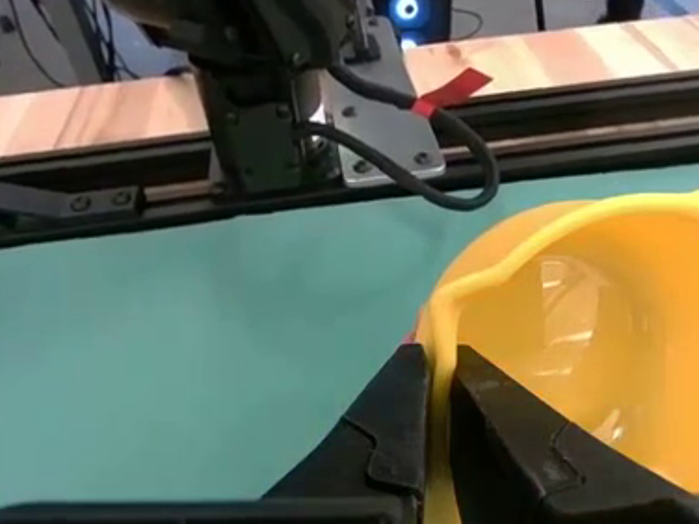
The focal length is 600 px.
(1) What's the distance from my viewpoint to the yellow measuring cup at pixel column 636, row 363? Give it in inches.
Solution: 5.2
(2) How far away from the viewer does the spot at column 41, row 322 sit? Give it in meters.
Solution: 0.265
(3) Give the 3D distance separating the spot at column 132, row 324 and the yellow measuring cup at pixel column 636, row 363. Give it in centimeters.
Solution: 20.0
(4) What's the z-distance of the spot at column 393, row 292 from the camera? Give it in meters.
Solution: 0.257
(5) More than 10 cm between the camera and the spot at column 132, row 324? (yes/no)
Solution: Yes.
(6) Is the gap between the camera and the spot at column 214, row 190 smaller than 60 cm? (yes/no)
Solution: Yes.
